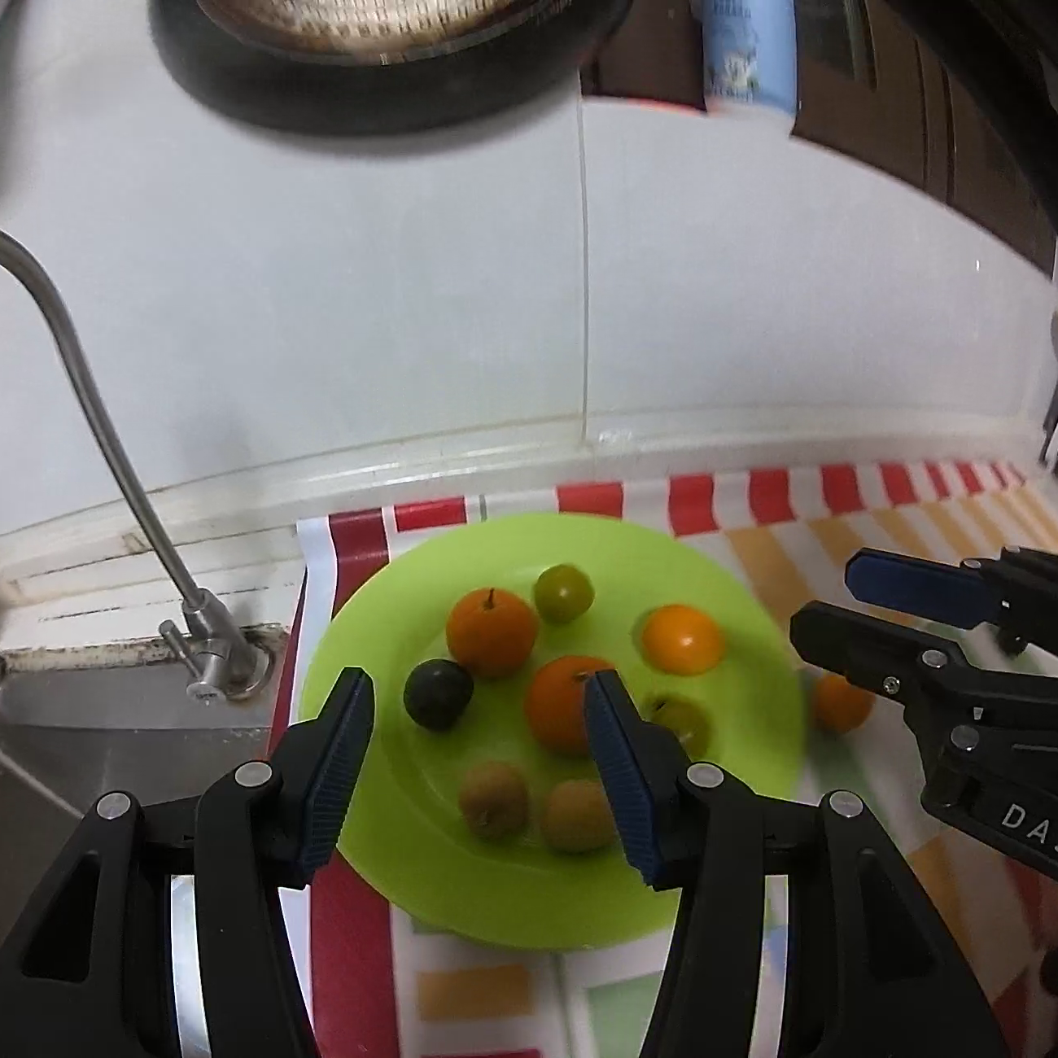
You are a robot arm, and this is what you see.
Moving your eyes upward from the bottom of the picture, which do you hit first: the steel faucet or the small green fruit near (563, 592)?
the small green fruit
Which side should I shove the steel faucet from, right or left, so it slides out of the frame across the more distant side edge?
left
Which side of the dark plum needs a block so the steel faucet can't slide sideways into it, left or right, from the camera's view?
left
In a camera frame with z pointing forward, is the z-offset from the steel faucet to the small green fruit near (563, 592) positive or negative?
positive
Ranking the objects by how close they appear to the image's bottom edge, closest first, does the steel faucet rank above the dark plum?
no
